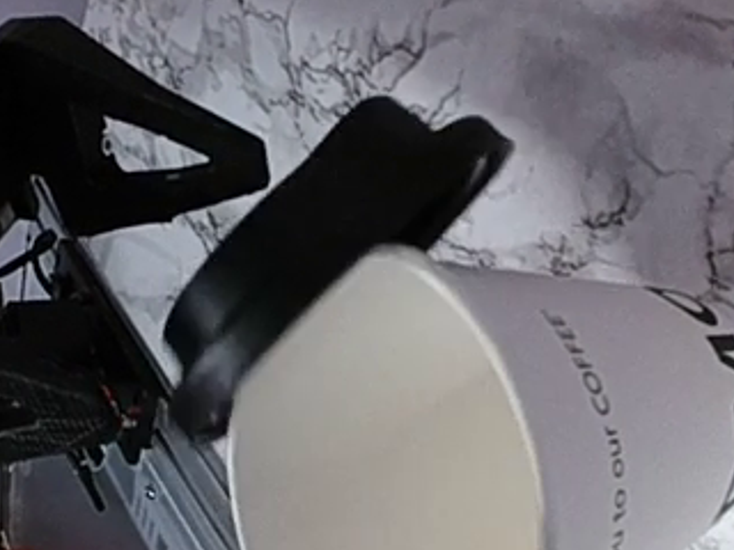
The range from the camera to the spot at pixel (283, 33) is 34.6 centimeters.
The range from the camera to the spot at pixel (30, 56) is 19.3 centimeters.
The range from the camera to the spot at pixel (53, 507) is 66.9 centimeters.
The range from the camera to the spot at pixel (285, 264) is 14.3 centimeters.
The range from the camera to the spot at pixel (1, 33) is 19.5 centimeters.
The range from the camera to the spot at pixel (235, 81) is 38.2 centimeters.
